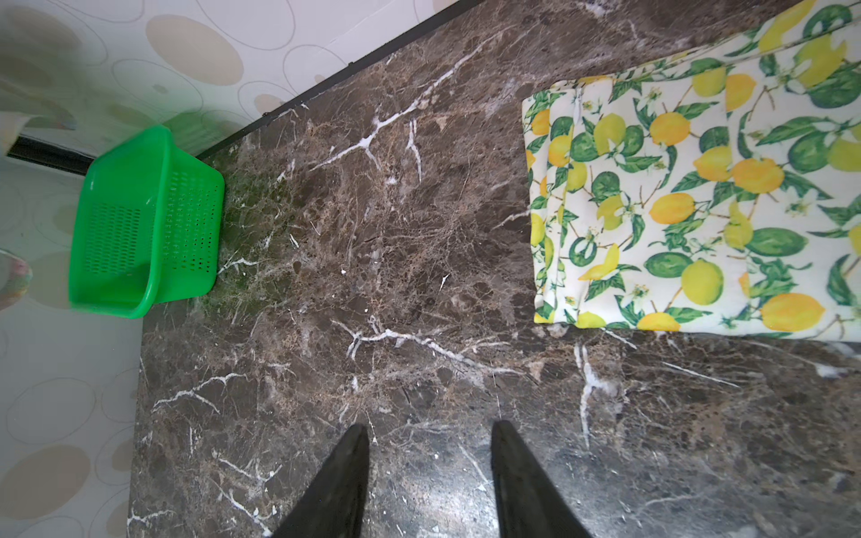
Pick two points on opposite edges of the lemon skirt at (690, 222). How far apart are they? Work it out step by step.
Actual size ≈ 18.3 cm
Edges: (690, 50), (690, 331)
Size in pixels = 331 − 50 = 281 px
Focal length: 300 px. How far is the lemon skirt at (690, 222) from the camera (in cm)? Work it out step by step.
Distance from the camera = focal length × actual size / size in pixels = 300 × 18.3 / 281 = 19.5 cm
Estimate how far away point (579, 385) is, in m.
0.233
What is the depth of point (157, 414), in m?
0.554
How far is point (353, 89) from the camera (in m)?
0.388
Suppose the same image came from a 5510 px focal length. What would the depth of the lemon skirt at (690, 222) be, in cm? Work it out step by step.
Distance from the camera = focal length × actual size / size in pixels = 5510 × 18.3 / 281 = 358.8 cm
